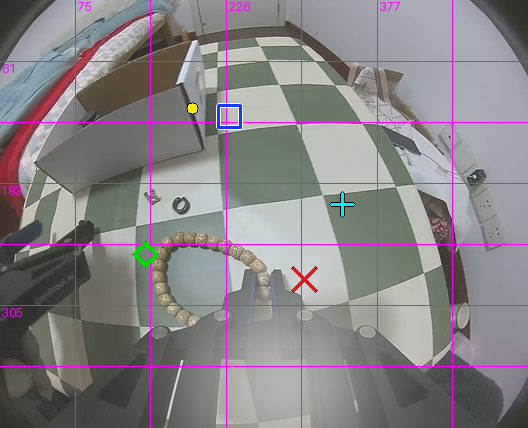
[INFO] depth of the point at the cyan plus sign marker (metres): 0.145
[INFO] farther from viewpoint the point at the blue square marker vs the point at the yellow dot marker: point at the blue square marker
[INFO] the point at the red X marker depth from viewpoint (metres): 0.127
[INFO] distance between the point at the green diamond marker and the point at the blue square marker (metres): 0.149
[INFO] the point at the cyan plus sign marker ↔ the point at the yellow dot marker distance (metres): 0.132
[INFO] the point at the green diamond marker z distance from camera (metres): 0.134
